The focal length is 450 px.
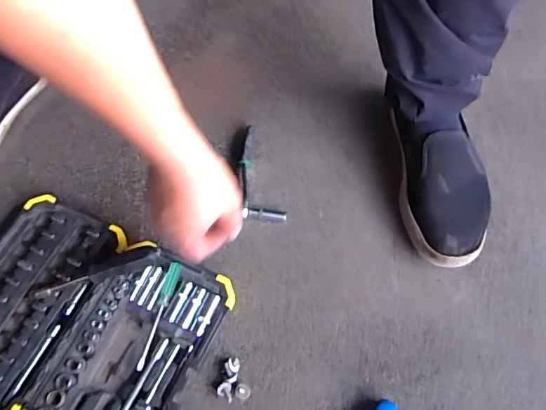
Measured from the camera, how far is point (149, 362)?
0.531m

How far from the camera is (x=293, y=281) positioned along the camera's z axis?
0.591 m

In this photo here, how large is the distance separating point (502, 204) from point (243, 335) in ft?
1.301

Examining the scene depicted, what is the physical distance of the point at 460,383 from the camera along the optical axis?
1.749 ft

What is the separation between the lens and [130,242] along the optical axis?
24.15 inches

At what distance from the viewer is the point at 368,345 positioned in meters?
0.555

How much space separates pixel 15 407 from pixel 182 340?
0.649 ft

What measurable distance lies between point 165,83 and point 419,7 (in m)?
0.260

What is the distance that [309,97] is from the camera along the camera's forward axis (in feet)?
2.350

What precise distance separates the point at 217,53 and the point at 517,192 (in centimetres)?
51.4

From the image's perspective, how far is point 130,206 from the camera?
0.639 metres

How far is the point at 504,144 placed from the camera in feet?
2.214

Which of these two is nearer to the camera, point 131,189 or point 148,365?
point 148,365

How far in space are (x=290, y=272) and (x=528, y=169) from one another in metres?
0.379

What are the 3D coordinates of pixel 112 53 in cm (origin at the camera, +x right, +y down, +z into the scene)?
(-11.1, -10.5, 31.4)

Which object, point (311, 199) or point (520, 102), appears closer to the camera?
point (311, 199)

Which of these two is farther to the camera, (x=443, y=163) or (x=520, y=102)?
(x=520, y=102)

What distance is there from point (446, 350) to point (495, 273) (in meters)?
0.123

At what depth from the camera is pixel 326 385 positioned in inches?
21.09

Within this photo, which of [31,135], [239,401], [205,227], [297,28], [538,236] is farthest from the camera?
[297,28]

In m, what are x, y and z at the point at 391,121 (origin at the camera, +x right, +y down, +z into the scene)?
(0.178, -0.124, 0.680)

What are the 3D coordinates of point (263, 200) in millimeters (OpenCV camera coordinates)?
(-13, -6, 641)

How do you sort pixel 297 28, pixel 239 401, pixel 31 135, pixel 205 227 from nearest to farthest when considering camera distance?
pixel 205 227 → pixel 239 401 → pixel 31 135 → pixel 297 28
